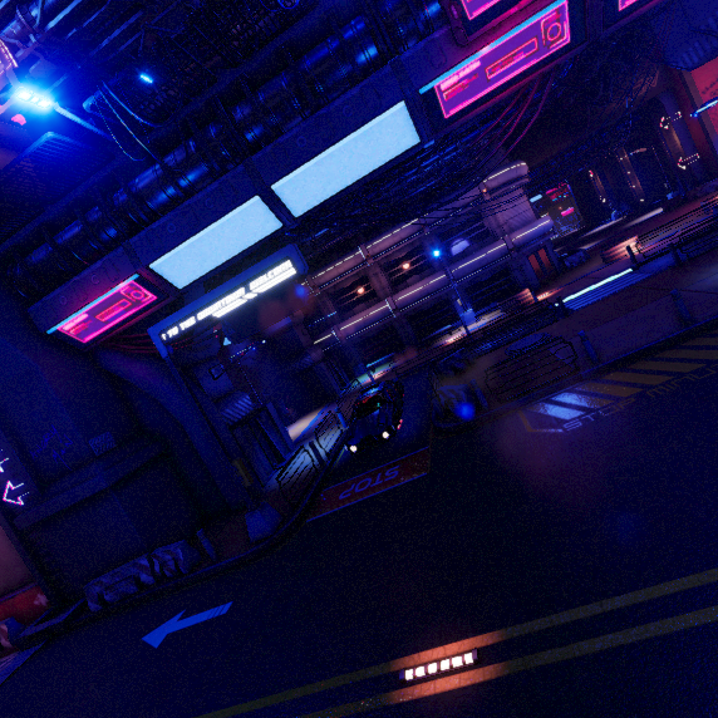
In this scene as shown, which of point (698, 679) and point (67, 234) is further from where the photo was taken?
point (67, 234)

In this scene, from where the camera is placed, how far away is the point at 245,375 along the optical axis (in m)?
26.1

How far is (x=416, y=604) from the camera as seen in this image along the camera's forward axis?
7144 mm

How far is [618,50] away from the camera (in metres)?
22.7

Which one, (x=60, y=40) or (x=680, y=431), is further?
(x=60, y=40)

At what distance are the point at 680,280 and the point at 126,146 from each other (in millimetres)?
20166

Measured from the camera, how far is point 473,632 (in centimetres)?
604

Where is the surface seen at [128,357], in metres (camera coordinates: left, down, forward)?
(9.20, -0.12, 16.43)

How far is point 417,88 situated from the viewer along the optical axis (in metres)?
10.6

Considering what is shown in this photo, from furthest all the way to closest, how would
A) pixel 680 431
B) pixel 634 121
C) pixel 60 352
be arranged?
pixel 634 121 > pixel 60 352 > pixel 680 431

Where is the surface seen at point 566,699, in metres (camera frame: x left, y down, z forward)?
(-2.35, 3.83, 4.62)

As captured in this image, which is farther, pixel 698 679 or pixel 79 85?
pixel 79 85

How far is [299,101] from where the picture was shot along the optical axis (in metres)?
11.4

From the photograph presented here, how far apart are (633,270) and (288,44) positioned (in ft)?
66.4

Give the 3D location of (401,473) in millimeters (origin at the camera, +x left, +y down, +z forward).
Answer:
(-1309, 3475, 12390)

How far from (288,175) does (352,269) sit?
67.0 ft

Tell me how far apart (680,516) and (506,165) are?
2858 centimetres

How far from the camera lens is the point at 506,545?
24.0ft

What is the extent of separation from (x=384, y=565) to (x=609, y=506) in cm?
451

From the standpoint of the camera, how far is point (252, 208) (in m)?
12.5

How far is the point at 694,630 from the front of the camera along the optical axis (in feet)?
14.9

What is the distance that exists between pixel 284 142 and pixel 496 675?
1279 centimetres

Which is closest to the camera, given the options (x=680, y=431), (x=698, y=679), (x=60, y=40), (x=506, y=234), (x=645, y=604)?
(x=698, y=679)
